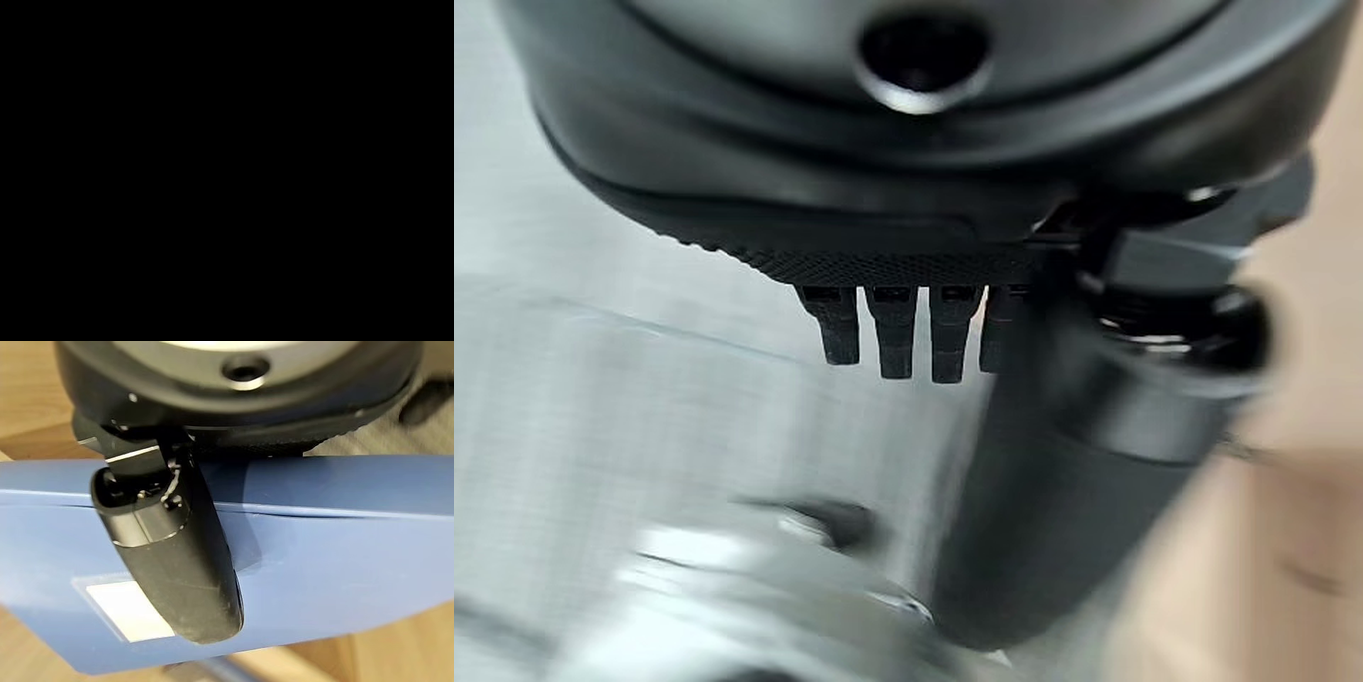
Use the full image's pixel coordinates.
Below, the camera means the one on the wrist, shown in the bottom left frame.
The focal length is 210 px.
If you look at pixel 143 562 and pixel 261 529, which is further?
pixel 261 529

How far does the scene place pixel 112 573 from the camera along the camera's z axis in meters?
0.115

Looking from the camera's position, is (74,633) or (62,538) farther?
(74,633)

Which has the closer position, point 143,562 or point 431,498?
point 143,562

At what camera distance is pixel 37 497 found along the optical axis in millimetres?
86

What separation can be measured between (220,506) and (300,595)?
0.088 metres

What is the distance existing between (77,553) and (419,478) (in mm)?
169

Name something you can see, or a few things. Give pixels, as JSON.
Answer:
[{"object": "blue cover", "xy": [319, 554]}]

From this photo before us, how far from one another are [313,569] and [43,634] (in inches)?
7.43

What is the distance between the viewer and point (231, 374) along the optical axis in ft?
0.137

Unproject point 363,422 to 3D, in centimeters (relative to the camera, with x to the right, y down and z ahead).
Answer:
(3.7, -2.6, 5.8)

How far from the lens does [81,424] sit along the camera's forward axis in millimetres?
59

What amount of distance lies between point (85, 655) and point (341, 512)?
9.06 inches

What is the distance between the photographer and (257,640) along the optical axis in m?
0.184

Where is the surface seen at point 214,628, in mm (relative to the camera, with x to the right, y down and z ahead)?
(-5, 46, 88)

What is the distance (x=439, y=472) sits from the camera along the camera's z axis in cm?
10.5

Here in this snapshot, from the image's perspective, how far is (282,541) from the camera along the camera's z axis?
0.321ft

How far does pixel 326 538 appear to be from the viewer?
97 millimetres
